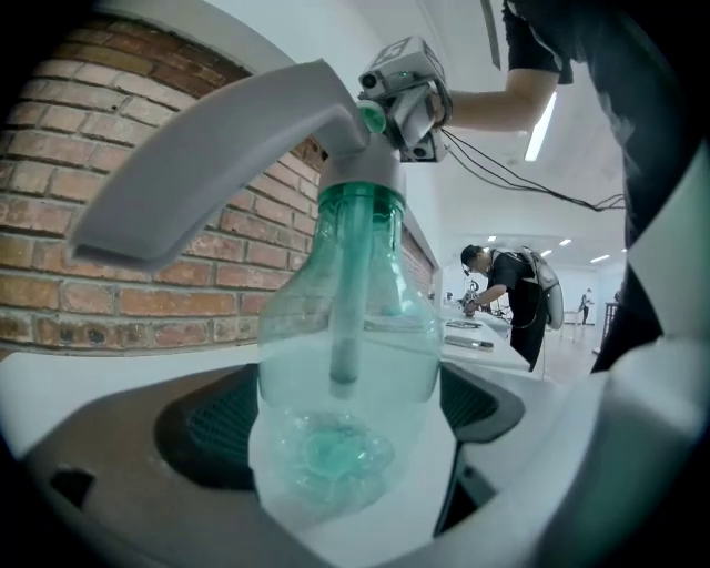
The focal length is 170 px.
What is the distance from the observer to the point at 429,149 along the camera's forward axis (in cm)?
16.4

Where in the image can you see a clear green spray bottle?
(344, 367)

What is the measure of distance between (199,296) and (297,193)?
1.209ft

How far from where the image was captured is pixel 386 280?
0.084m

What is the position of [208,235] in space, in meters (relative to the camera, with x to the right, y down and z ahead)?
(-0.284, -0.095, 0.262)

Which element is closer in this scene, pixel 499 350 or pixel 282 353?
pixel 282 353

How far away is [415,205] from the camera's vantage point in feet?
3.465

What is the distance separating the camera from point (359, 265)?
0.273 ft

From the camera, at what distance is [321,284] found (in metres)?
0.084

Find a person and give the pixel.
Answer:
[520,294]

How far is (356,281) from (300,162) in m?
0.533

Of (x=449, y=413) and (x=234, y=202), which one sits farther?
(x=234, y=202)

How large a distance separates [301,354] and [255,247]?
362mm

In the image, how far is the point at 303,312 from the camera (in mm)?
81

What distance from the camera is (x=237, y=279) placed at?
1.057ft

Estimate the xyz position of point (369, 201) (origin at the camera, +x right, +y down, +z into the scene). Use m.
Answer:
(0.010, -0.047, 0.090)

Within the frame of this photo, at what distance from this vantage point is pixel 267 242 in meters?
0.380

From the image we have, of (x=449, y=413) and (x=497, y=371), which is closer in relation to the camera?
(x=449, y=413)
